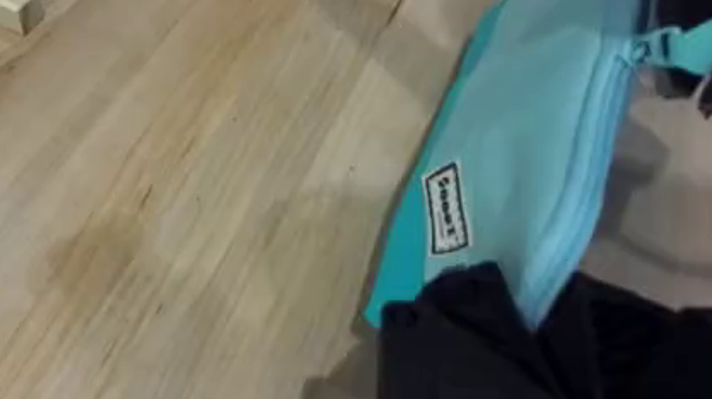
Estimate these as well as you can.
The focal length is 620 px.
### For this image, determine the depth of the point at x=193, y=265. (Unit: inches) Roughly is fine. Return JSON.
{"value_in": 10}

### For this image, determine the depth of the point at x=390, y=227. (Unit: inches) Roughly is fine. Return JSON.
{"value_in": 11}

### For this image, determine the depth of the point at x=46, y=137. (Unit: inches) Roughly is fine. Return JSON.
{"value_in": 10}

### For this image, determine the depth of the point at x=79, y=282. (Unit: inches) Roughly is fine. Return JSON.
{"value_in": 9}

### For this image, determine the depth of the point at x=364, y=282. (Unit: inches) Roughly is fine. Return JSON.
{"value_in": 10}

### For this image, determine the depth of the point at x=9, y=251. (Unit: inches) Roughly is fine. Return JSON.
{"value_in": 9}

